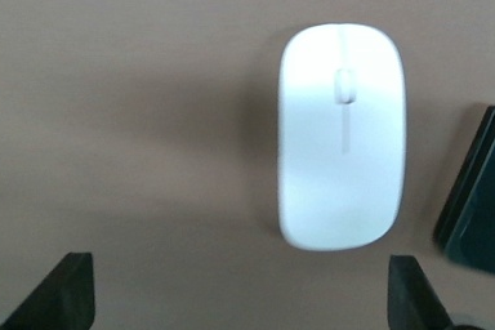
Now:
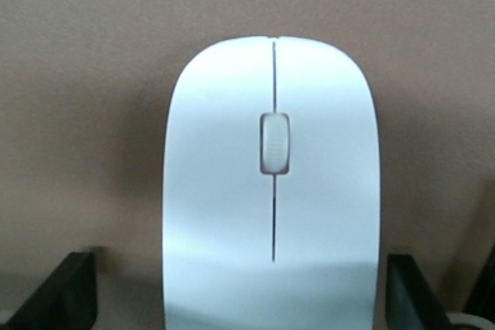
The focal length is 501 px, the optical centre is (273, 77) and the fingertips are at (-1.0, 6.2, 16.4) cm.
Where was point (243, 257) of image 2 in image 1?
[327, 156]
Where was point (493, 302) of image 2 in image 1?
[469, 180]
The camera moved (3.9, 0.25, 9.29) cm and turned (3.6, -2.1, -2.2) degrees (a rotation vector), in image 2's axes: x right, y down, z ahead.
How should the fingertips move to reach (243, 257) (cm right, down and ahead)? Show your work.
In image 1: (327, 156)
Lens distortion: small
Corrected for the turn = (327, 156) rotated by (-3.6, 2.1, 2.2) degrees = (343, 191)
Parallax in x = 343 - 243 = 100 px
Pixels from centre = 343 - 273 = 70 px
Depth = (focal length * move right - pixels from centre * move ahead) / parallax = (501 * 3.9 - 70 * 9.29) / 100 = (1953.9 - 650.3) / 100 = 1303.6 / 100 = 13.0 cm
Right of the camera = (x - centre x) * depth / focal length = (243 - 273) * 13.0 / 501 = -0.8 cm
Down from the camera = (y - centre y) * depth / focal length = (257 - 77) * 13.0 / 501 = 4.7 cm
From the fingertips = (right, down, depth) - fingertips = (-0.8, 4.7, 13.0) - (-1.0, 6.2, 16.4) = (0.2, -1.5, -3.4) cm
Between the fingers? no
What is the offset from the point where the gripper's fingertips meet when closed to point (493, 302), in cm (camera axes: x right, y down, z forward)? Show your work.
In image 1: (469, 180)
Lens distortion: small
Corrected for the turn = (469, 180) rotated by (-3.6, 2.1, 2.2) degrees = (489, 223)
Parallax in y = 223 - 302 = -79 px
Pixels from centre = 223 - 77 = 146 px
Depth = (focal length * move down - pixels from centre * move ahead) / parallax = (501 * 0.25 - 146 * 9.29) / (-79) = (125.25 - 1356.34) / (-79) = -1231.09 / (-79) = 15.6 cm
Right of the camera = (x - centre x) * depth / focal length = (493 - 273) * 15.6 / 501 = 6.9 cm
Down from the camera = (y - centre y) * depth / focal length = (302 - 77) * 15.6 / 501 = 7.0 cm
From the fingertips = (right, down, depth) - fingertips = (6.9, 7.0, 15.6) - (-1.0, 6.2, 16.4) = (7.9, 0.8, -0.8) cm
Between the fingers? no
